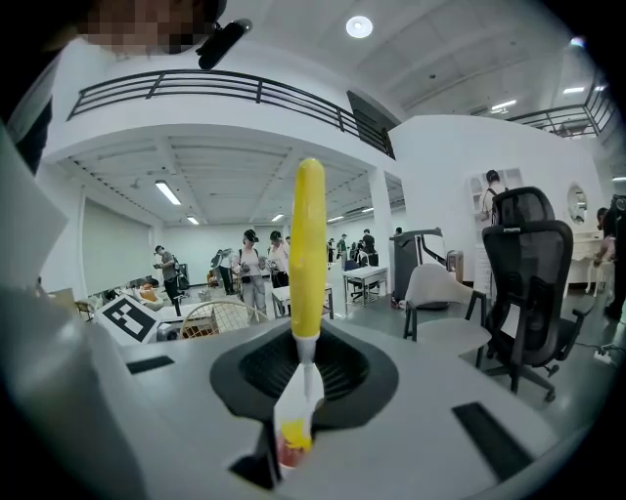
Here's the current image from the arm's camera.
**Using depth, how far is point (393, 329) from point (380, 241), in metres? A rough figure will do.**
1.59 metres

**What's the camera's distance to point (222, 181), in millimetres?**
2812 millimetres

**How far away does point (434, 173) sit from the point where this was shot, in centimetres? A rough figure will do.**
223 centimetres

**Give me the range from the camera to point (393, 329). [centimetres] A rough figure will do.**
140 centimetres

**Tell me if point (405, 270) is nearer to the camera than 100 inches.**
yep

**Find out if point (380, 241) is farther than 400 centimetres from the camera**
nope

